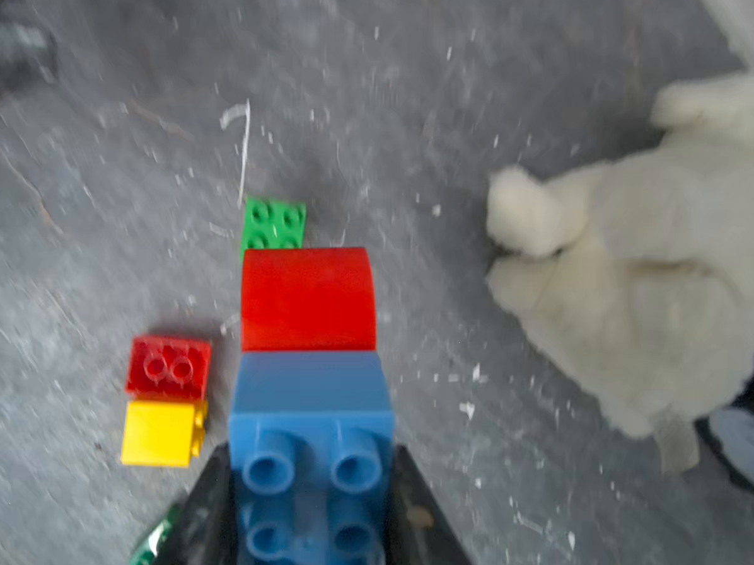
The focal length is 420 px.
Q: How far does the blue lego brick @ (311, 460) sit from the red brick @ (306, 300)?
A: 3.1 cm
Q: What's the actual width across the red brick @ (306, 300)?
A: 3.1 cm
Q: distance camera the blue lego brick @ (311, 460)
A: 7.9 cm
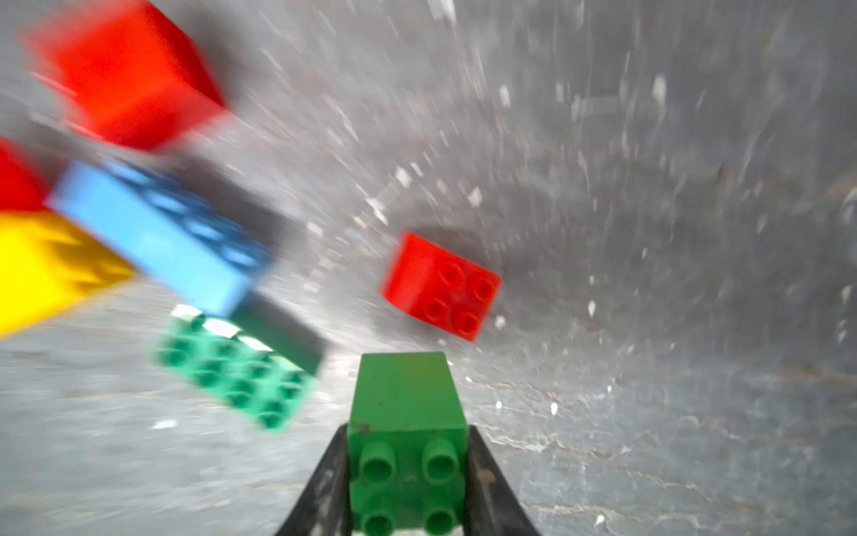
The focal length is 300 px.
Q: How far does the small green brick @ (407, 394) sit from the square red brick @ (441, 286)?
A: 5.2 cm
Q: What's the actual width across the square red brick @ (441, 286)?
A: 3.2 cm
Q: distance camera the square red brick @ (441, 286)
A: 13.3 cm
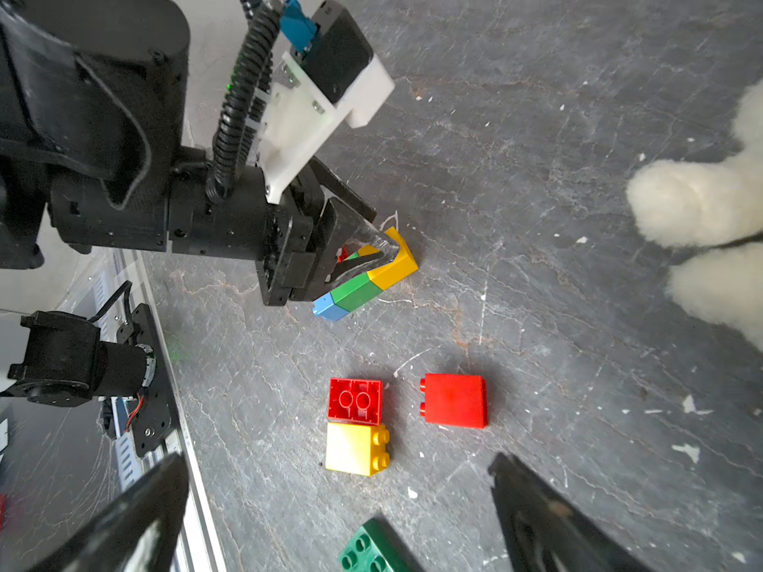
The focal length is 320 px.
Q: How far does the green brick @ (367, 549) sit from the loose red brick @ (454, 401)?
A: 11.9 cm
Q: What's the actual width across the loose red brick @ (454, 401)?
A: 4.1 cm
Q: distance camera the green brick @ (367, 549)
A: 23.0 cm
